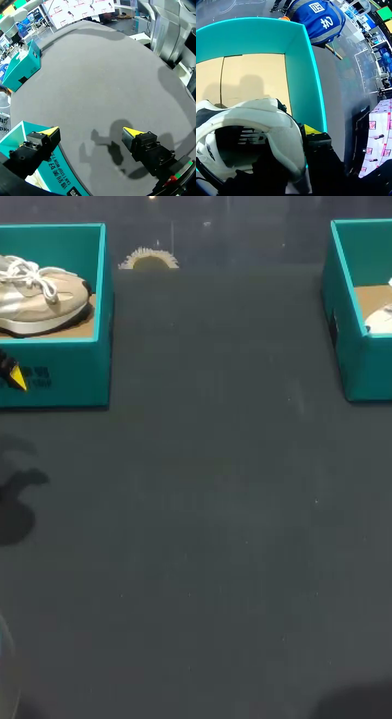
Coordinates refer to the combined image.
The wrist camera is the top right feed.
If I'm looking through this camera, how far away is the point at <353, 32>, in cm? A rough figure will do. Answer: ~286 centimeters
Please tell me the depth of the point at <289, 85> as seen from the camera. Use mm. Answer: ~248 millimeters
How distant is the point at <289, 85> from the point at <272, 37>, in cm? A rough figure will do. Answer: ~14 centimeters
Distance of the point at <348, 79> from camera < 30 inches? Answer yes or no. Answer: no
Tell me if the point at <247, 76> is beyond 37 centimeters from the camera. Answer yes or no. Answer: no
